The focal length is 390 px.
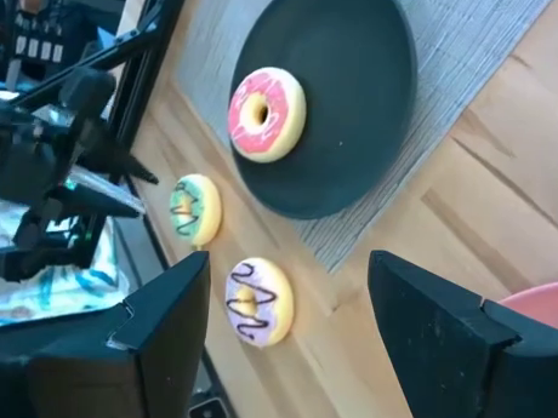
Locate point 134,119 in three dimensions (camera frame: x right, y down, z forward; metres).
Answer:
(-0.225, -0.139, 0.600)

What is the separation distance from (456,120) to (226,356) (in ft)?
1.115

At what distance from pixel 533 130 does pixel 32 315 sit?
9.169 ft

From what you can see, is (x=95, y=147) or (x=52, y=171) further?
(x=95, y=147)

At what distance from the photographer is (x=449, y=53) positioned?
0.863 feet

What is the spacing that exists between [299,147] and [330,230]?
79 millimetres

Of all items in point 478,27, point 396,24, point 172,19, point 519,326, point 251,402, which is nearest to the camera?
point 519,326

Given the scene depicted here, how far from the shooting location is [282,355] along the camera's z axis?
1.248 feet

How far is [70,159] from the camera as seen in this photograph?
337 millimetres

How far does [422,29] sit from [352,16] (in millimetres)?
58

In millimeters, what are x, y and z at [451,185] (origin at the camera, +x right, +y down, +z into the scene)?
(113, -15, 264)

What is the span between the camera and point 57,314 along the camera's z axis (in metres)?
2.449

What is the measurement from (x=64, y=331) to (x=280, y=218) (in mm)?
2518

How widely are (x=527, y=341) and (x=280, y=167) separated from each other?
30.9 centimetres

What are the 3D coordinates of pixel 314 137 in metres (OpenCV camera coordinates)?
(0.030, -0.061, 0.340)

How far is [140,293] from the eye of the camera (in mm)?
77

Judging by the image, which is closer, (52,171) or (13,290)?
(52,171)

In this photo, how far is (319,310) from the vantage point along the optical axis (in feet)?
1.139

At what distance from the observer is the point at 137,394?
56 millimetres

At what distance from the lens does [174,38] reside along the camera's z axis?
0.527 meters

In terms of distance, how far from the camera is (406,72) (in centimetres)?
27.4

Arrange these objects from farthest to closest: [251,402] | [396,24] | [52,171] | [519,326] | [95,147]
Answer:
[251,402]
[95,147]
[52,171]
[396,24]
[519,326]

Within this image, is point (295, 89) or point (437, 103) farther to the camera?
point (295, 89)
